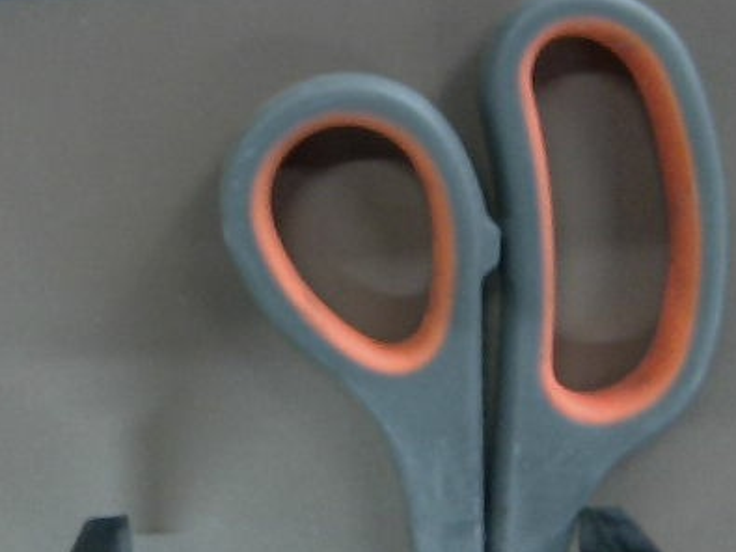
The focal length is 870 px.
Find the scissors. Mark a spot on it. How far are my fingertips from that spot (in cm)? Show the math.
Where the fingertips would meet: at (351, 546), depth ≈ 16.0 cm
Scissors: at (500, 463), depth ≈ 15.1 cm
Ahead = object depth - fingertip depth = 15.1 - 16.0 = -0.9 cm
Right of the fingertips ≈ 2.5 cm
Down from the fingertips ≈ -1.8 cm
Straight-line distance = √(ahead² + right² + down²) = √((-0.9)² + 2.5² + (-1.8)²) = 3.2 cm
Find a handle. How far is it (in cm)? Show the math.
Location: (571, 431)
Edge pixels: (503, 302), (719, 299)
Size in pixels = √((719 - 503)² + (302 - 299)²) = 216 px
Real size ≈ 3.7 cm
Distance = focal length · real size / size in pixels = 870 · 3.7 / 216 = 14.9 cm
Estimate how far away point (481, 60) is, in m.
0.144
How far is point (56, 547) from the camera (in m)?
0.161
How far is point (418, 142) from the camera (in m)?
0.144
